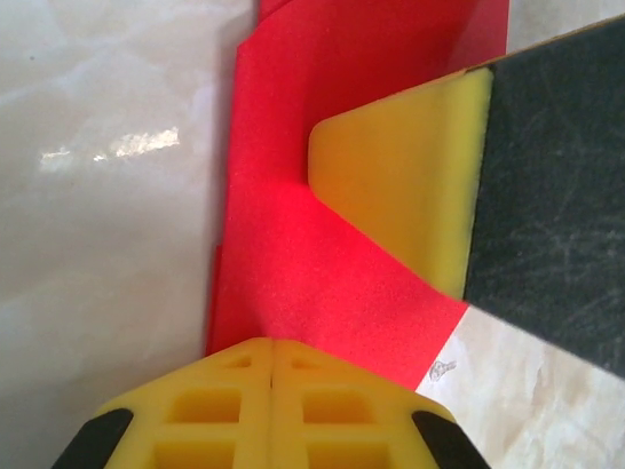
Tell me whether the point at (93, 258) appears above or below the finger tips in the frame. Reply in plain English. In the frame, the point at (93, 258) is above the finger tips.
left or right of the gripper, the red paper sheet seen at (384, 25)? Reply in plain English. Compared with the jaws, the red paper sheet seen at (384, 25) is off to the right.
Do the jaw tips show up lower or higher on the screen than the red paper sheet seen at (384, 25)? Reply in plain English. In the picture, the jaw tips appear lower than the red paper sheet seen at (384, 25).
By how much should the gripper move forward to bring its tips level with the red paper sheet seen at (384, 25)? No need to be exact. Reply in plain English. In the gripper's forward direction, the gap from the tips to the red paper sheet seen at (384, 25) measures 4 centimetres.
